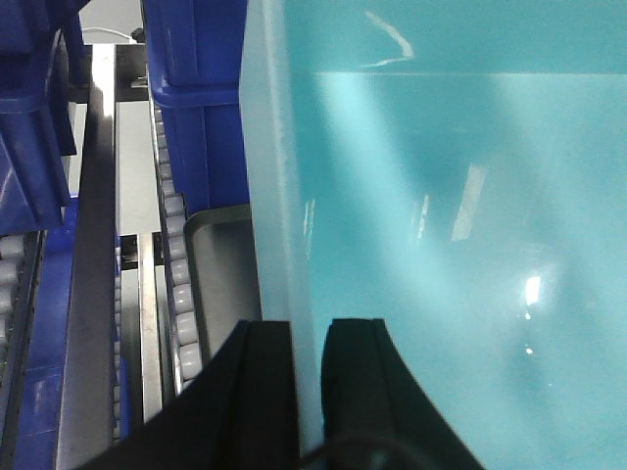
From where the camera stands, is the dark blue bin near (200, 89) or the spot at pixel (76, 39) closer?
The dark blue bin near (200, 89)
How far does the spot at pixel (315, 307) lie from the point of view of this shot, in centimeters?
23.5 centimeters
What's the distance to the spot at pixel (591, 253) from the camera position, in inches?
9.1 inches
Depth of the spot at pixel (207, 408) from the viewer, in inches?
3.1 inches
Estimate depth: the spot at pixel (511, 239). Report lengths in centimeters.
22.4 centimeters
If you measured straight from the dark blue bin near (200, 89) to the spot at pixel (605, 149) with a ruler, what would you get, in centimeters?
33.1 centimeters
